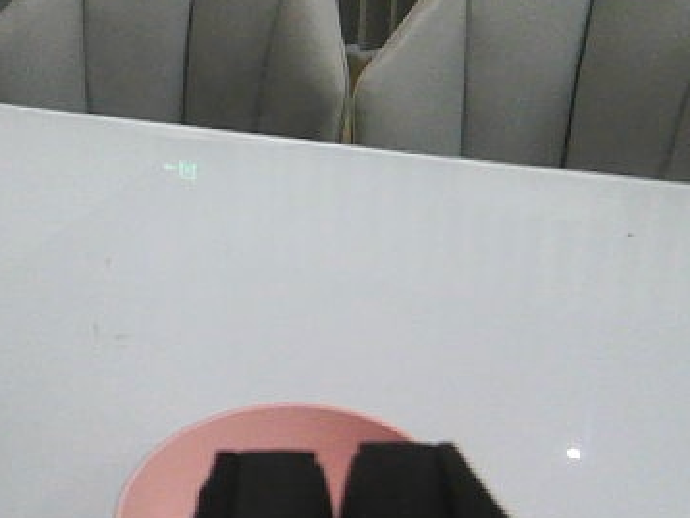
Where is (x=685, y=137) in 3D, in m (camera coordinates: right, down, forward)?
(0.379, -0.135, 1.078)

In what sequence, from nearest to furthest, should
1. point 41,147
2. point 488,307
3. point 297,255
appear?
point 488,307 → point 297,255 → point 41,147

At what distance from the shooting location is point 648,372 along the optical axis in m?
0.58

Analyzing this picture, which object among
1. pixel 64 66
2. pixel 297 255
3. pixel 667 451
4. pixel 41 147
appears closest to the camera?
pixel 667 451

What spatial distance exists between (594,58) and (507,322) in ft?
2.01

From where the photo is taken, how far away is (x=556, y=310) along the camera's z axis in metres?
0.65

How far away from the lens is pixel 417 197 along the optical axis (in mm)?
820

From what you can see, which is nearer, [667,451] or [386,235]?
[667,451]

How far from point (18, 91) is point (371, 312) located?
0.75m

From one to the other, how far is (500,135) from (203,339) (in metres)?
0.67

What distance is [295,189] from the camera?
830mm

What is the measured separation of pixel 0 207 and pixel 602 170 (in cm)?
70.1

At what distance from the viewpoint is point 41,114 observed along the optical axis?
3.261ft

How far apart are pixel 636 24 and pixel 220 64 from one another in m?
0.51

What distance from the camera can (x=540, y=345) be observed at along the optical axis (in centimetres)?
60.8

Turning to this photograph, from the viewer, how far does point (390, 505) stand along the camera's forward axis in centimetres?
10.1

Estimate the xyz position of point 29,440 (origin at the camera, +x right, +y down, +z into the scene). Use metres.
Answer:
(-0.168, 0.096, 0.501)

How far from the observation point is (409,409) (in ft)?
1.77

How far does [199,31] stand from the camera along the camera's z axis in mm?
1245

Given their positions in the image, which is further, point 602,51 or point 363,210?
point 602,51

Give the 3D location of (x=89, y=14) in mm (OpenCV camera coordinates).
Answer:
(-333, -319, 1232)

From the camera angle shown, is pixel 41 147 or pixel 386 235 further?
pixel 41 147

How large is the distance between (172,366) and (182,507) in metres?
0.17
